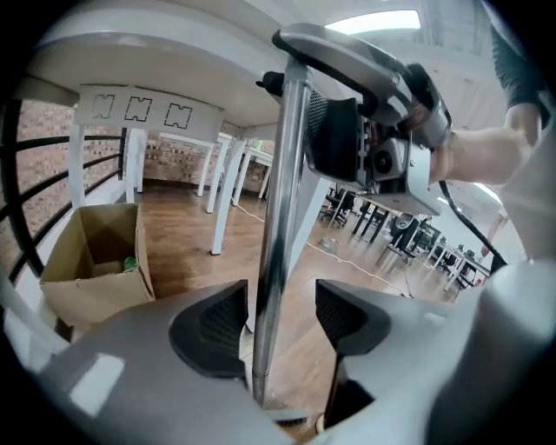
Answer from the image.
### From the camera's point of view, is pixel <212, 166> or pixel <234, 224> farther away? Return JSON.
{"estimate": "pixel <212, 166>"}

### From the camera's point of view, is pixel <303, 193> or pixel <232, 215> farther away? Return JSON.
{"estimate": "pixel <232, 215>"}

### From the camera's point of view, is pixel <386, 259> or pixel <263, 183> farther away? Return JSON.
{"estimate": "pixel <263, 183>"}

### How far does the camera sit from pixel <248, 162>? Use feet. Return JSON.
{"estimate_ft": 4.7}

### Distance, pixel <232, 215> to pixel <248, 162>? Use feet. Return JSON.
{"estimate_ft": 2.1}

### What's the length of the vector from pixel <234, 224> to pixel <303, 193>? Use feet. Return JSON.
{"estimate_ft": 3.4}

